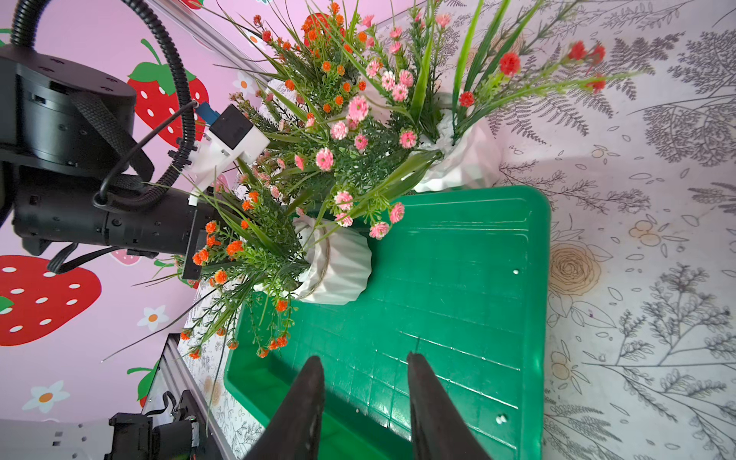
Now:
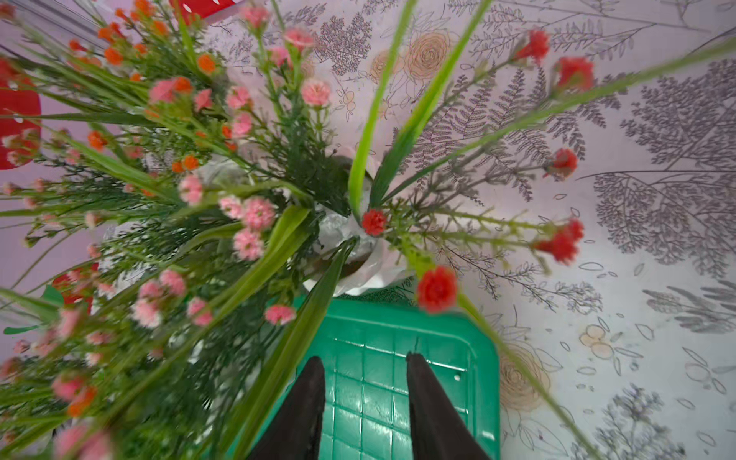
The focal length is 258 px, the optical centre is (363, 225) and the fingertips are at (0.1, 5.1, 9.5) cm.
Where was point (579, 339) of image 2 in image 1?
[628, 233]
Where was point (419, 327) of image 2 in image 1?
[488, 198]
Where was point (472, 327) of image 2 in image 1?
[528, 190]
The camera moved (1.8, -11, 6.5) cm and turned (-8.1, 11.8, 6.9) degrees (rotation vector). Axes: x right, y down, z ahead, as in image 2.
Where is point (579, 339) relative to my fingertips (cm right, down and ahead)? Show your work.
Same point in image 1: (628, 233)
Lens distortion: small
With the camera's turn undone = (628, 233) rotated by (8.1, -11.8, -6.9) degrees = (537, 174)
Shift in y = 174 - 339 = -165 px
Pixels from centre = 174 - 225 = -51 px
Depth = (focal length * move down - pixels from centre * move ahead) / shift = (258 * (-11) - (-51) * 6.5) / (-165) = (-2838 - (-331.5)) / (-165) = -2506.5 / (-165) = 15.2 cm
Right of the camera ~ 12.7 cm
Down from the camera ~ 6.2 cm
Offset = (right, down, depth) - fingertips = (12.7, 6.2, 15.2) - (0.1, 5.1, 9.5) = (12.6, 1.1, 5.7) cm
Would closing now pinch that exact spot? no
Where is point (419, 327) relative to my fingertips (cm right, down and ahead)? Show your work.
Same point in image 1: (488, 198)
Lens distortion: small
With the camera's turn undone = (488, 198) rotated by (8.1, -11.8, -6.9) degrees = (424, 152)
Shift in y = 152 - 327 = -175 px
Pixels from centre = 152 - 225 = -73 px
Depth = (focal length * move down - pixels from centre * move ahead) / shift = (258 * (-11) - (-73) * 6.5) / (-175) = (-2838 - (-474.5)) / (-175) = -2363.5 / (-175) = 13.5 cm
Right of the camera ~ 2.9 cm
Down from the camera ~ 5.0 cm
Offset = (right, down, depth) - fingertips = (2.9, 5.0, 13.5) - (0.1, 5.1, 9.5) = (2.8, -0.1, 4.0) cm
Would closing now pinch that exact spot? no
